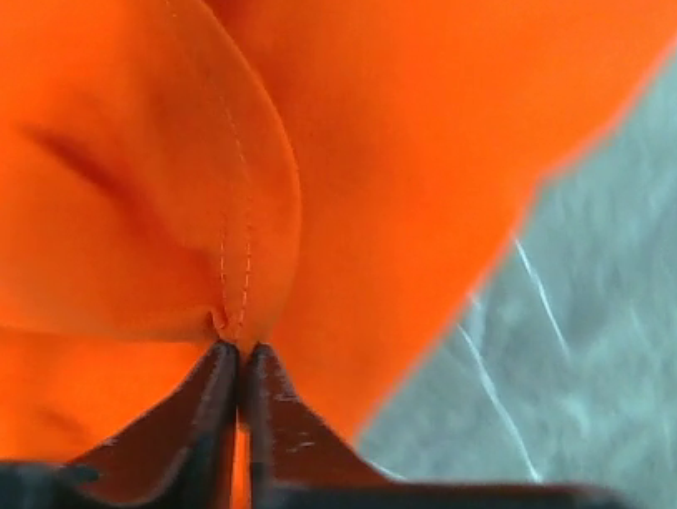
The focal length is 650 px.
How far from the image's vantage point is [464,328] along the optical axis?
228mm

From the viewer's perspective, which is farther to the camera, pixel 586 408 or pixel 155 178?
pixel 586 408

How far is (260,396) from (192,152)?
9.7 cm

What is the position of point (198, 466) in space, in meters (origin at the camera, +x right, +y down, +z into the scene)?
(-0.017, 0.026, 0.078)

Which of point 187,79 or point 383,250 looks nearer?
point 187,79

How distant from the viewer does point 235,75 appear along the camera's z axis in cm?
17.8

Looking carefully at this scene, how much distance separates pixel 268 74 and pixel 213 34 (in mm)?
19

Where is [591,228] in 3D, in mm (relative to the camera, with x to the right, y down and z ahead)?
(84, -8, 228)

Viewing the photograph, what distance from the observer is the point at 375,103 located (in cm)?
19.1

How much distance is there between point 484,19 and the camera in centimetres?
18.9

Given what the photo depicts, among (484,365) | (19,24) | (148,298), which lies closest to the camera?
(19,24)

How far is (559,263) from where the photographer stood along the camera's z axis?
9.02 inches

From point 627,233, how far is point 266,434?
0.594ft

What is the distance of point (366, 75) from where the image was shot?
0.618 feet

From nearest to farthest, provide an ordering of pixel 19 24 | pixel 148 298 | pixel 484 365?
pixel 19 24, pixel 148 298, pixel 484 365

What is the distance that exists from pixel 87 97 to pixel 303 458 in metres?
0.13

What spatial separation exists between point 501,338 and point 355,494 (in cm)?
20.9

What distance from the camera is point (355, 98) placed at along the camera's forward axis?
19.0 cm

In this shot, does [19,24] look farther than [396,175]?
No

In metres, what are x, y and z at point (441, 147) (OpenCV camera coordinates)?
(0.030, -0.031, 0.198)

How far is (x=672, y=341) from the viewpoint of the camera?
25.1 centimetres

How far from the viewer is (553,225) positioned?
0.22 metres

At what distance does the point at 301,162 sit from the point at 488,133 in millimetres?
56
